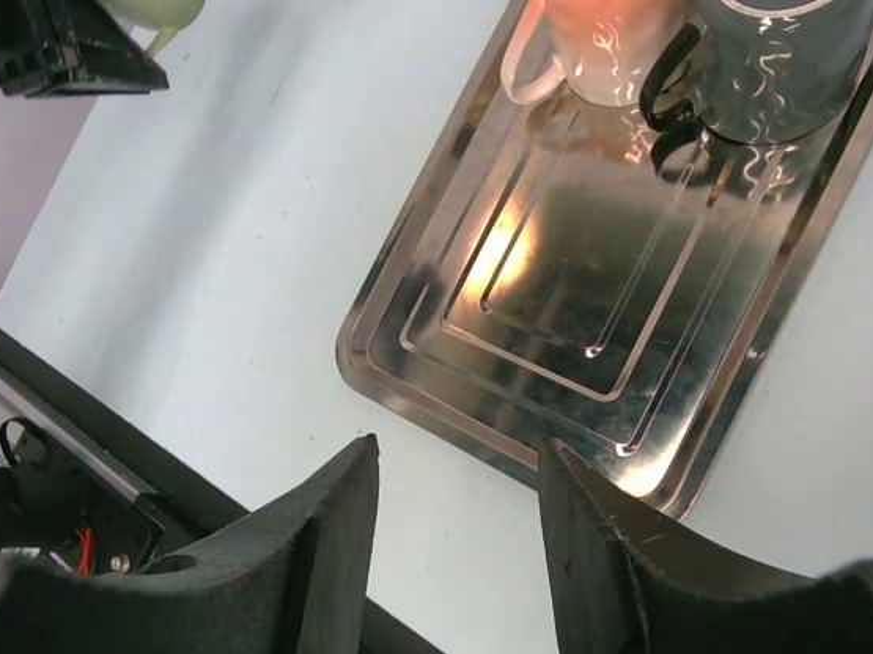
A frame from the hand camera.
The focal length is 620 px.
The tray at pixel (585, 282), left of the hand or right of it?
Hmm, right.

The mug at pixel (777, 63), left of the hand or right of it?
Hmm, right.

The handle at pixel (529, 93), left of the hand or right of it?
Hmm, right.

